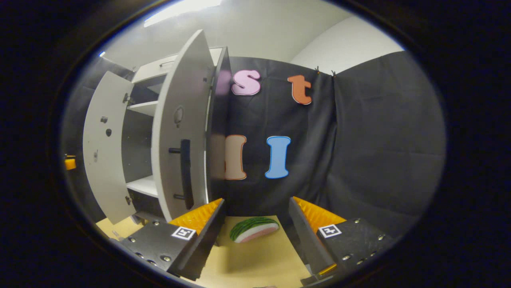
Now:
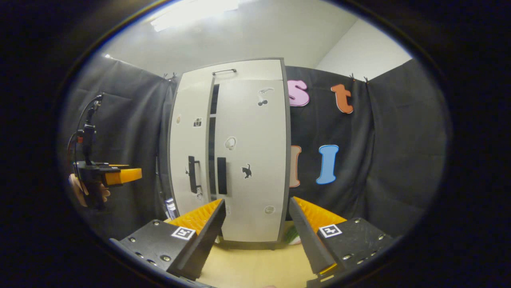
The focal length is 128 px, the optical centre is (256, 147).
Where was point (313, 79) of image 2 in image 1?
[269, 70]
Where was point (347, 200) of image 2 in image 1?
[305, 198]
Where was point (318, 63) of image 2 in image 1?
[291, 58]
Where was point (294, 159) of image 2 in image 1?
[237, 150]
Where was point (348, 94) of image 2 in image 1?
[307, 85]
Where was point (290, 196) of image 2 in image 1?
[236, 189]
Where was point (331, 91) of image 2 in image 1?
[287, 81]
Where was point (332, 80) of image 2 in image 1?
[292, 71]
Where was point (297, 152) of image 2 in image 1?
[242, 142]
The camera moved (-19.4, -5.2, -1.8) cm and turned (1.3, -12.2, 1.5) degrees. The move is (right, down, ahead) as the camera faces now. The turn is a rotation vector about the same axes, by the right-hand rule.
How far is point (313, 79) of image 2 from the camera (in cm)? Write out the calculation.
In image 1: (269, 70)
Lens distortion: too large to triangulate
Estimated depth ≈ 79.3 cm
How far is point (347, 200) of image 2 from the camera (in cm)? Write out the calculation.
In image 1: (305, 198)
Lens distortion: too large to triangulate
Estimated depth ≈ 78.4 cm
